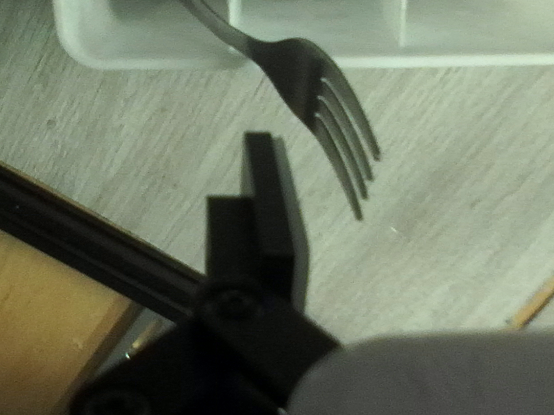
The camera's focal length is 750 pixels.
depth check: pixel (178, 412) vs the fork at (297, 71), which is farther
The fork at (297, 71)
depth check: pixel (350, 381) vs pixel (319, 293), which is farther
Pixel (319, 293)
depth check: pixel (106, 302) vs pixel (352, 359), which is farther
Pixel (106, 302)
